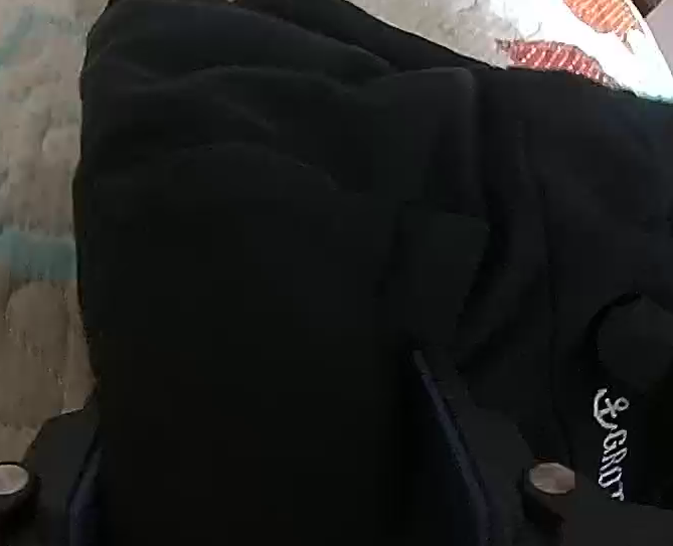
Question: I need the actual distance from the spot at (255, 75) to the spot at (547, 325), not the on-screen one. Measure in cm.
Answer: 8.1 cm or so.

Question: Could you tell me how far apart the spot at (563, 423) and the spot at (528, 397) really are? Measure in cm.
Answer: Estimated: 1.1 cm.

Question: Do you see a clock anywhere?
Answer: Nope

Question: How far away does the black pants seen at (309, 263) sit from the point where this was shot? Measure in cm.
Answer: 10.8 cm from the camera.

